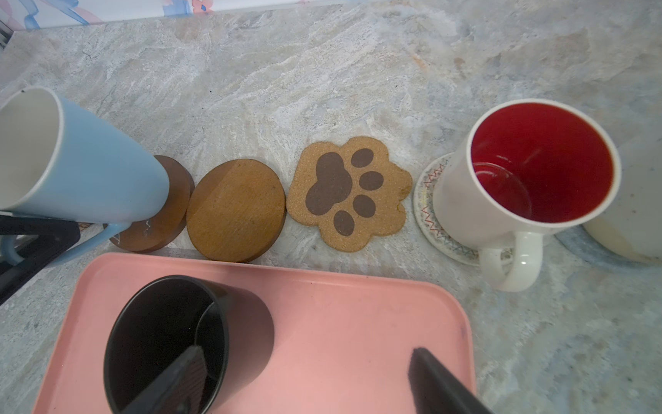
camera depth of the bare brown round coaster at <237, 210>	0.262 meters
camera depth of the red-inside cup at <531, 175>	0.234 meters
camera depth of the dark brown round coaster at <164, 211>	0.267 meters
